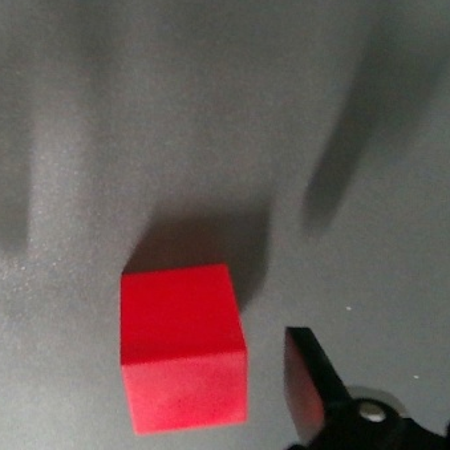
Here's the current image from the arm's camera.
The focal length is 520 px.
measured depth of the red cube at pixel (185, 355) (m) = 0.136
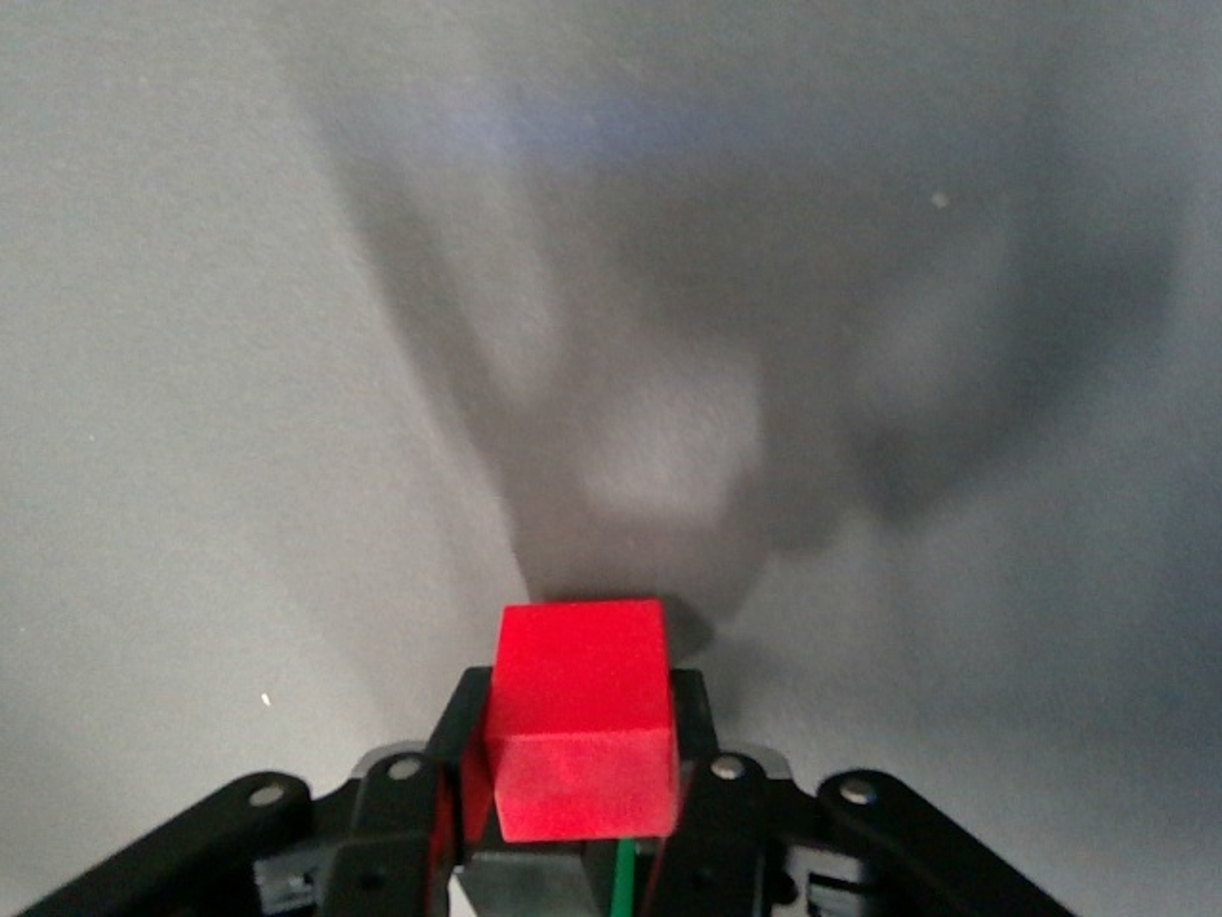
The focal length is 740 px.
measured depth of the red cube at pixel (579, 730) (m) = 0.132
